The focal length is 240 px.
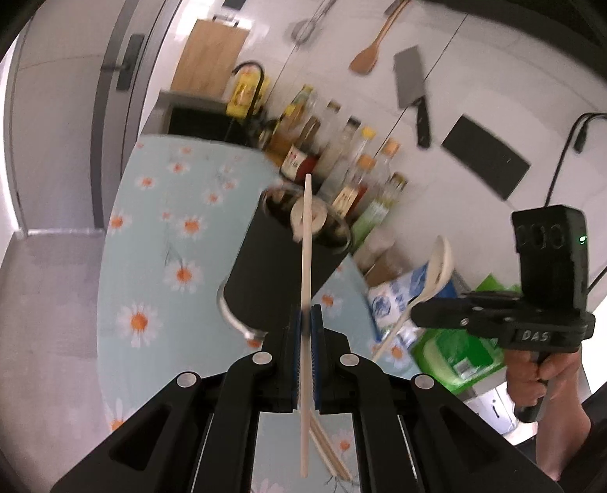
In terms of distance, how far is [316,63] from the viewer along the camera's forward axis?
0.73 metres

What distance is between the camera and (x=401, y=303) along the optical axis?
1.316ft

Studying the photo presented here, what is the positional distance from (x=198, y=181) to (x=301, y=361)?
1.539 ft

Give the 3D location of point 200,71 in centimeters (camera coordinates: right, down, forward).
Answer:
(-45.5, -76.8, 77.8)

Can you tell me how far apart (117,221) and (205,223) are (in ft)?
0.53

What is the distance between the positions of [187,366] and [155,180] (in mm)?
374

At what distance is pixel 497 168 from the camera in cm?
30.6

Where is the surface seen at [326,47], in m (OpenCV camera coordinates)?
(0.083, -0.756, 0.680)

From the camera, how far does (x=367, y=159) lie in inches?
17.51

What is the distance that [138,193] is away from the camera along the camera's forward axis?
36.7cm

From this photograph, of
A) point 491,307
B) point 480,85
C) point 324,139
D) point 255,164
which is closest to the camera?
point 491,307

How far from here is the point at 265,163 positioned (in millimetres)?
690

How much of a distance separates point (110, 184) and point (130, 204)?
1021 mm

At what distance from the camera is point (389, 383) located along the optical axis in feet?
0.21

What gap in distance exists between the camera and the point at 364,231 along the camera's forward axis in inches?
19.63

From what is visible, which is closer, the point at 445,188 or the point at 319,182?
the point at 445,188

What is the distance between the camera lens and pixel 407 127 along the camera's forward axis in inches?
18.20

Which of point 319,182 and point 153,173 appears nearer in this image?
point 153,173

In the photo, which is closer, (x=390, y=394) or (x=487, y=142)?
(x=390, y=394)

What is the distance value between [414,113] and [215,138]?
0.89m

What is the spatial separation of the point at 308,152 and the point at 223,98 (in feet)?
2.21

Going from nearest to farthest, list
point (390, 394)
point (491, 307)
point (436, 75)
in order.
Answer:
point (390, 394), point (491, 307), point (436, 75)

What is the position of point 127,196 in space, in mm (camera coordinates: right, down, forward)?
(-322, -92, 347)
